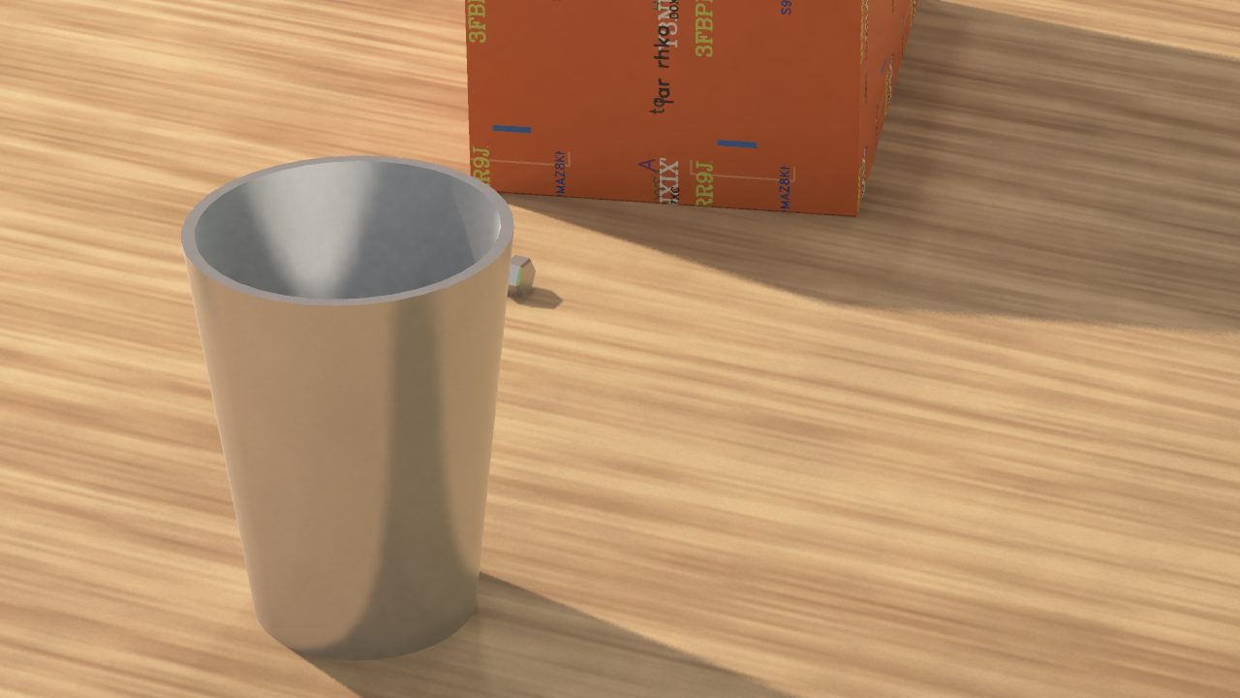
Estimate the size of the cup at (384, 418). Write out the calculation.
True size ≈ 11.5 cm
Edge pixels: (332, 158), (430, 646)
Size in pixels = √((430 − 332)² + (646 − 158)²) = 498 px
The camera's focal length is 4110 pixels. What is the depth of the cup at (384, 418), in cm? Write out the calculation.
Distance = focal length × true size / size in pixels = 4110 × 11.5 / 498 = 94.9 cm
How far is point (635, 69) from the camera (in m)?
1.132
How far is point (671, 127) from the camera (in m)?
1.138
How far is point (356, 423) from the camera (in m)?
0.907
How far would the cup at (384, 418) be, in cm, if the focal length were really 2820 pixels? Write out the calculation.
Distance = focal length × true size / size in pixels = 2820 × 11.5 / 498 = 65.1 cm
